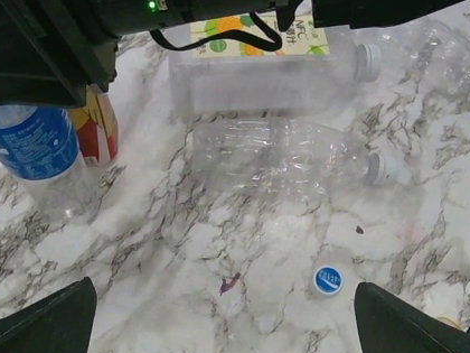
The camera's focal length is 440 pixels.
Where would the bottle at (33, 141) land, top or bottom, once the image is given a quarter-turn clockwise? top
Which way should the gripper drift, left or right, to steer clear of the bottle at (33, 141)? right
